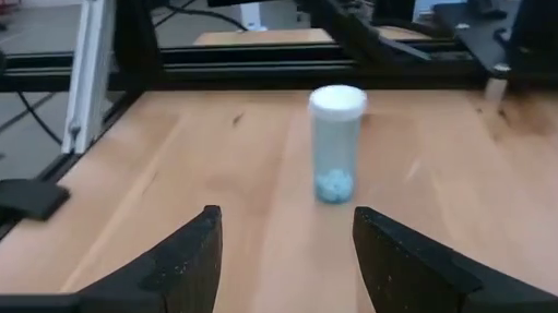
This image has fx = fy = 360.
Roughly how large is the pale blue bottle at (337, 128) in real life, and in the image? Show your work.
Actual size ≈ 6.4 cm
Edge pixels: (337, 85), (337, 203)
Size in pixels = 203 − 85 = 118 px
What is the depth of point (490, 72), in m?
0.266
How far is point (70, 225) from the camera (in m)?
0.203
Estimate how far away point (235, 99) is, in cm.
31.2
